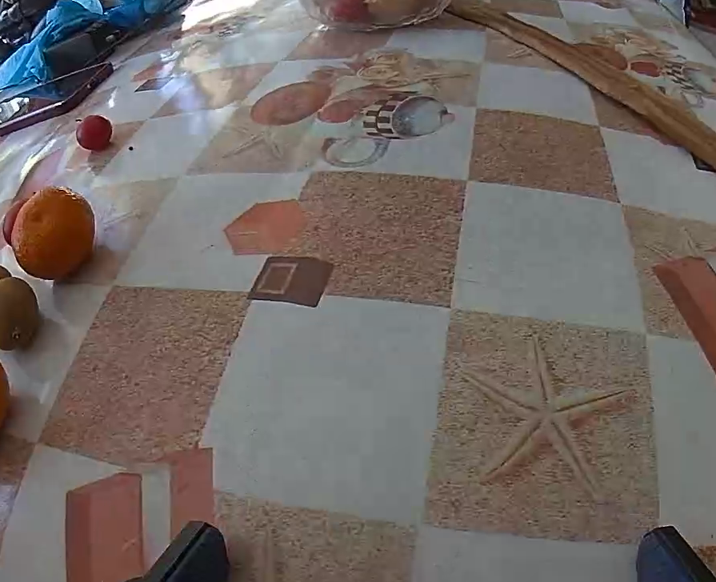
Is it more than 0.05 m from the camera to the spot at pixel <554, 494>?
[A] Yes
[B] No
A
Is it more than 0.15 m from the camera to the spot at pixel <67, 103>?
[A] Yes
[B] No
A
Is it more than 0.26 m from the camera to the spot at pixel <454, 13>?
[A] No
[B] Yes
B
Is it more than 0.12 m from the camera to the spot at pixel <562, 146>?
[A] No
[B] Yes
B
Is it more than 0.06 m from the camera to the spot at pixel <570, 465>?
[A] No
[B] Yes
B
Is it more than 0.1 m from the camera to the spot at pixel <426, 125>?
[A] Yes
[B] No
A
